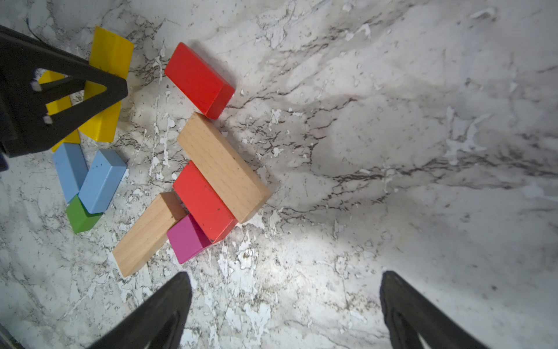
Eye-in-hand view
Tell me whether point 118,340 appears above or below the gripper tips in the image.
below
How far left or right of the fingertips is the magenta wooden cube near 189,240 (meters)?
left by 0.077m
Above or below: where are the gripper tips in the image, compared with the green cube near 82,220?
below
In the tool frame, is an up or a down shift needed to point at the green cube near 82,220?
down
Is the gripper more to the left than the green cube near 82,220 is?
no
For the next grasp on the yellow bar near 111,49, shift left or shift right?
left
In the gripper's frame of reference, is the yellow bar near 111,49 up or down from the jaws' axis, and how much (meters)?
up by 0.101m
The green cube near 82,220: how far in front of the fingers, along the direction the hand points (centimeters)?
10.6cm
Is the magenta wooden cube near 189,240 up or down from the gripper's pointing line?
down
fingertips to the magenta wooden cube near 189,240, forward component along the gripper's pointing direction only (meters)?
0.059m
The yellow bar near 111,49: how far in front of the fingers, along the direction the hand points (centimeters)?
12.0cm
